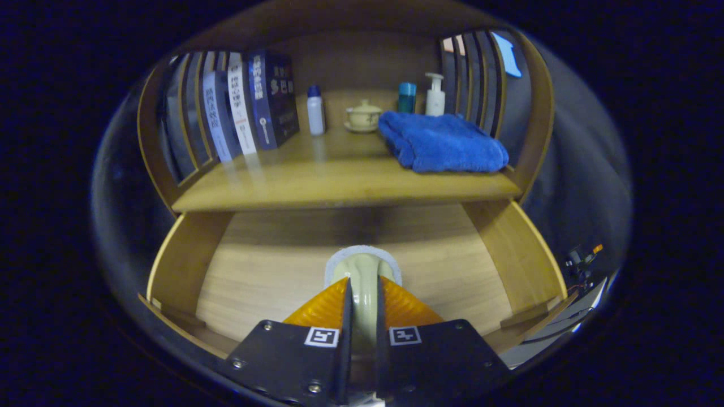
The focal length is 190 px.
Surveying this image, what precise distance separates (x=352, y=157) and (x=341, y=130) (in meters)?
0.196

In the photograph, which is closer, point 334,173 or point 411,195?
point 411,195

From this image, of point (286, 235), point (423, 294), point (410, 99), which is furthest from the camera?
point (410, 99)

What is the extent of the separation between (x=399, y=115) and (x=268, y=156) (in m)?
0.252

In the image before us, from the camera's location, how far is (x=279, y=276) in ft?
0.782

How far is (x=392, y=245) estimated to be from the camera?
28.4 cm

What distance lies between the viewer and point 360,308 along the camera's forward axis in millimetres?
112

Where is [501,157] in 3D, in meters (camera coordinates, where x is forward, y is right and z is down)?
(0.210, 0.200, -0.090)

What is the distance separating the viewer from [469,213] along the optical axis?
322mm

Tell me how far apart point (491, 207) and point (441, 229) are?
0.099m

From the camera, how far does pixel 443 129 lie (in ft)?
0.788

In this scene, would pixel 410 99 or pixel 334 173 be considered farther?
pixel 410 99

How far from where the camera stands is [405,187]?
0.203m

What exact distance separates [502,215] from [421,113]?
0.380 m

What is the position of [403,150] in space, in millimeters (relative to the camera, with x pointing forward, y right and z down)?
(221, 46, -89)

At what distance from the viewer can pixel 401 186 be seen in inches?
8.02

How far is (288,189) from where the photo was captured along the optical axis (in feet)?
0.663

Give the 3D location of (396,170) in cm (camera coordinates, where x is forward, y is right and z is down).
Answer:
(23.4, 3.9, -6.1)

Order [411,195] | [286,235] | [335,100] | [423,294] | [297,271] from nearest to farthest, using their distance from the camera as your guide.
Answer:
1. [411,195]
2. [423,294]
3. [297,271]
4. [286,235]
5. [335,100]

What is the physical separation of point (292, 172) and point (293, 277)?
0.171m

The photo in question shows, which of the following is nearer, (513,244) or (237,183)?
(513,244)

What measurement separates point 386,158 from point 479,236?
22.4 cm

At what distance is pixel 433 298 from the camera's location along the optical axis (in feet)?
0.685
